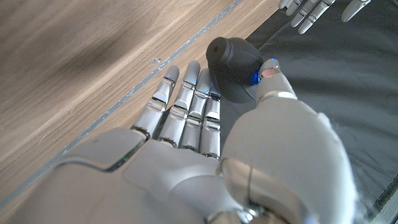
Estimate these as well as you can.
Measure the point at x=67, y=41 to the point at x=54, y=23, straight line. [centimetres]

1.9 cm.

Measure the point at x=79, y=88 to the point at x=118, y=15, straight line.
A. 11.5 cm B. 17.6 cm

A

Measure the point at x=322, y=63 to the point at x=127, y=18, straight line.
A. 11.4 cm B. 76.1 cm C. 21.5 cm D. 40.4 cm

B

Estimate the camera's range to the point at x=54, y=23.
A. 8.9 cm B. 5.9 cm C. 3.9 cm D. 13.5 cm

D

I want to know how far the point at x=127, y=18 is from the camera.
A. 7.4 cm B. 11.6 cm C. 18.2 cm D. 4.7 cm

C

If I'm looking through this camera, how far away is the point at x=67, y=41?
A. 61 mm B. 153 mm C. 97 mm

B

